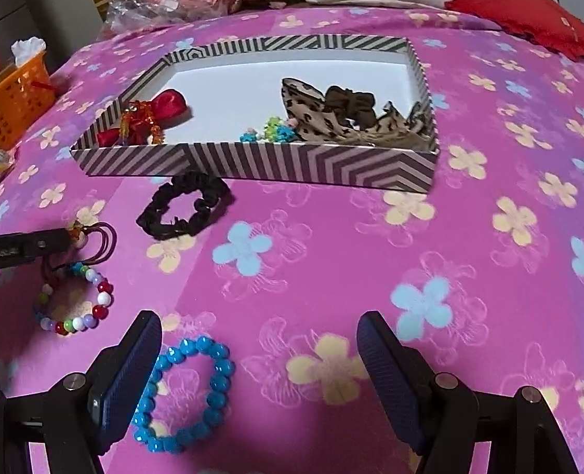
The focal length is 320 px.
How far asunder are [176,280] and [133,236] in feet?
0.204

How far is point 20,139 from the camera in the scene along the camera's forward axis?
0.420m

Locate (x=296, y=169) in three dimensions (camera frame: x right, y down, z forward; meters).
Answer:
(0.004, -0.047, 0.222)

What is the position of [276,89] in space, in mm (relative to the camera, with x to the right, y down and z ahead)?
(-14, -161, 324)

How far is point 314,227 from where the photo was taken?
0.208 metres

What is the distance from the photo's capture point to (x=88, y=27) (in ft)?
3.572

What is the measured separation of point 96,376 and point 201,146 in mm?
184

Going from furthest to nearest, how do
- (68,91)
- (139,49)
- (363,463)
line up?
(139,49)
(68,91)
(363,463)

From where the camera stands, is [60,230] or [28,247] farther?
[60,230]

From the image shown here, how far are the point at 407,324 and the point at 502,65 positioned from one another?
0.422 m

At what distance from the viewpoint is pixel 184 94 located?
13.99 inches

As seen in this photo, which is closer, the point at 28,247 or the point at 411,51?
the point at 28,247

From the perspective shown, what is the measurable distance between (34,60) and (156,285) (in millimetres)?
578

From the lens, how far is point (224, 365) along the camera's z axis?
0.505 feet

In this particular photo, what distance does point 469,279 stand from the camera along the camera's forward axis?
170 mm

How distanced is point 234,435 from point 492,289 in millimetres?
164

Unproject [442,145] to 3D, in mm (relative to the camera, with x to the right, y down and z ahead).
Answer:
(130, -77, 244)

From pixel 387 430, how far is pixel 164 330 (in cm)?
13.6

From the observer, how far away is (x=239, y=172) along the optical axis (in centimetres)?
23.6

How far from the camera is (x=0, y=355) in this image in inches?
6.52

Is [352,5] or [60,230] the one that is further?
[352,5]

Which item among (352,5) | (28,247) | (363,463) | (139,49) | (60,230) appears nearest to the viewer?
(363,463)

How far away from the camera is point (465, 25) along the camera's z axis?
16.84 inches
